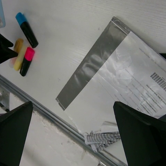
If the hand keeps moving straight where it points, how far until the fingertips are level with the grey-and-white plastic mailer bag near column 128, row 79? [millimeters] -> 89
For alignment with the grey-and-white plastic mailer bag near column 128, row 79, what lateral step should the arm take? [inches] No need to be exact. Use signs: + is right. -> +4
